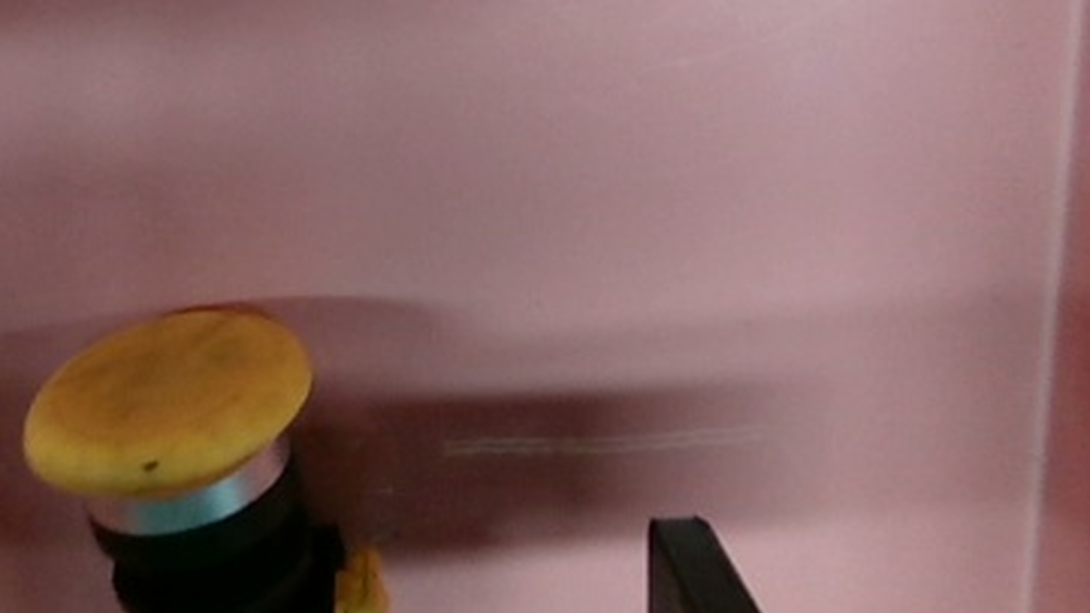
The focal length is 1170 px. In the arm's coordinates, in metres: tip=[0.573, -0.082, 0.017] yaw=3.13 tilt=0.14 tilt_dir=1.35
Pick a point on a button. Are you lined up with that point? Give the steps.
Button: at (218, 593)
Spot straight below the gripper: (313, 551)
Gap right in the picture ≈ -0.012 m
Gap up in the picture ≈ 0.000 m
Picture right, in the arm's axes = (cos(yaw), sin(yaw)) = (cos(3.13), sin(3.13)) = (-1.000, 0.012)
Picture up, in the arm's axes = (-sin(yaw), cos(yaw)) = (-0.012, -1.000)
Move = gap right * picture right + gap up * picture up = -0.012 * (-1.000, 0.012) + 0.000 * (-0.012, -1.000) = (0.012, 0.000) m
New position = tip + move = (0.573, -0.082) + (0.012, 0.000) = (0.585, -0.082) m
Distance to move = sqrt(0.012^2 + 0.000^2) = 0.012 m
Lined up (within 0.02 m)? 0.012 < 0.02, so yes
